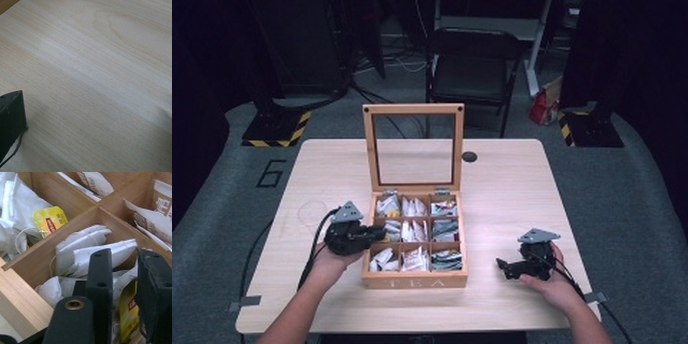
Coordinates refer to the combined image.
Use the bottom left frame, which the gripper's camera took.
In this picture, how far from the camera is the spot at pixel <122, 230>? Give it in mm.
148
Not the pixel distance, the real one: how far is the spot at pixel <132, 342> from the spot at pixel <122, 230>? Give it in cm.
7.8
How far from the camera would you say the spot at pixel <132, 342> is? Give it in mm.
88
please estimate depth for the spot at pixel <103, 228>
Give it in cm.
15.5
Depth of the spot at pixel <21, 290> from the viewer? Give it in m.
0.115
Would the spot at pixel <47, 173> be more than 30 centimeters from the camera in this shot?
no
